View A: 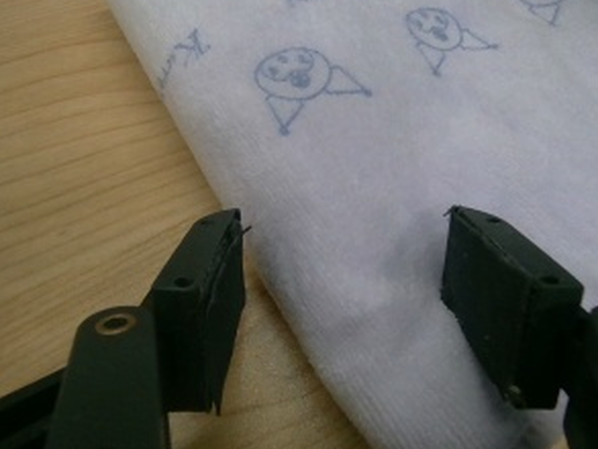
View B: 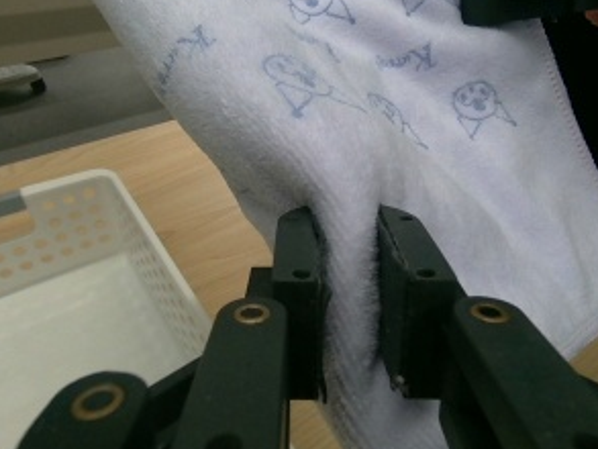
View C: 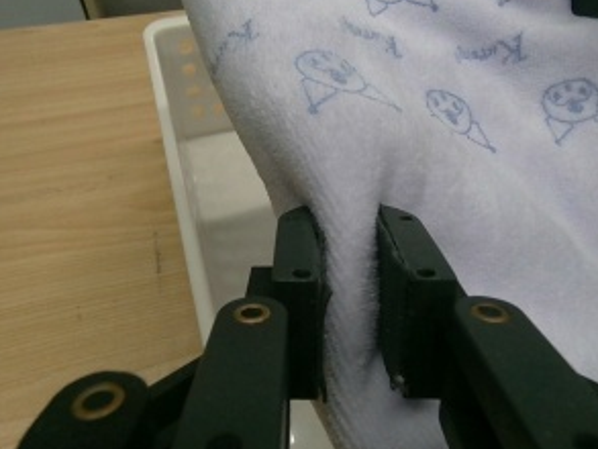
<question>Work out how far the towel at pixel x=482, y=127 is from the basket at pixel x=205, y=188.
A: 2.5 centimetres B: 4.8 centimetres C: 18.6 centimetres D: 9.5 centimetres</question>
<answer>C</answer>
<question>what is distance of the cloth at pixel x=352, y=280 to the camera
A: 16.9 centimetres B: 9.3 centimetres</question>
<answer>B</answer>
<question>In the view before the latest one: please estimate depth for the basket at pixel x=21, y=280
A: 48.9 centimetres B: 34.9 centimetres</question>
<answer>B</answer>
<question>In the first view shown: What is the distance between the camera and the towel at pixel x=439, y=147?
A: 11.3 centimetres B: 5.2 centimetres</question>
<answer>A</answer>
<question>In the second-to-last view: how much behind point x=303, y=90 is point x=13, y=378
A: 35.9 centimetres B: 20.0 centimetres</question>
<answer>B</answer>
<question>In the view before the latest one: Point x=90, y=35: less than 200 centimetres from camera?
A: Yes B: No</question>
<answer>A</answer>
